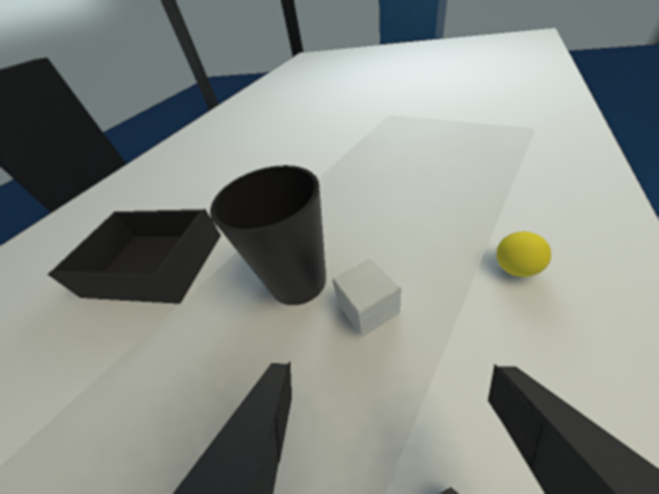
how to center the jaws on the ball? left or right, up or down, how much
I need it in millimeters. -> 111 to the right and 17 up
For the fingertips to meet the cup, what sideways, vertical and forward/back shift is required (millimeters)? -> 52 to the left, 31 up and 76 forward
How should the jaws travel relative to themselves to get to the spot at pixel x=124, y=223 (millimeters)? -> 258 to the left, 16 up and 218 forward
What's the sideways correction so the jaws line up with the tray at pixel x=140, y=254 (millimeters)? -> 232 to the left
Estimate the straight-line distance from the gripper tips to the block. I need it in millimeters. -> 84
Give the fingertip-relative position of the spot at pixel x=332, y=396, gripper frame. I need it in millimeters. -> 22 to the left, 64 down and 59 forward
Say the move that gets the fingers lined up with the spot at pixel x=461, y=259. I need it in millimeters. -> 86 to the right and 1 up
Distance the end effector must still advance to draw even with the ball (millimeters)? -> 104
